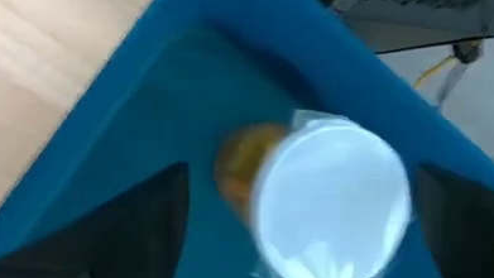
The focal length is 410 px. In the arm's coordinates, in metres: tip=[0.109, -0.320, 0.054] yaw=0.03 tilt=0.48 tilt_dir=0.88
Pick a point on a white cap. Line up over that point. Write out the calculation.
White cap: at (316, 199)
Going straight down, the gripper lands at: (300, 177)
Error right in the picture ~ 0.002 m
Error up in the picture ~ -0.005 m
Picture right, in the arm's axes = (cos(yaw), sin(yaw)) = (cos(0.03), sin(0.03)) = (1.000, 0.030)
Picture up, in the arm's axes = (-sin(yaw), cos(yaw)) = (-0.030, 1.000)
Move = error right * picture right + error up * picture up = 0.002 * (1.000, 0.030) + (-0.005) * (-0.030, 1.000) = (0.002, -0.005) m
Goal = tip + move = (0.109, -0.320) + (0.002, -0.005) = (0.111, -0.325) m
Length of the move = sqrt(0.002**2 + (-0.005)**2) = 0.005 m
Already lined up (within 0.02 m)? 0.005 < 0.02, so yes
